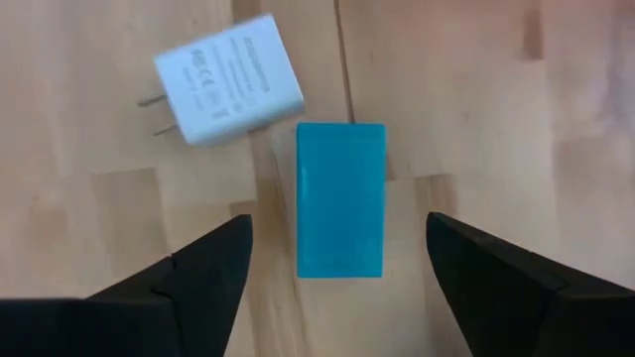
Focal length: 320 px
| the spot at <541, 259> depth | 7cm |
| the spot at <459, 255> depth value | 9cm |
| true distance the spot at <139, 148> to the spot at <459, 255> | 14cm |
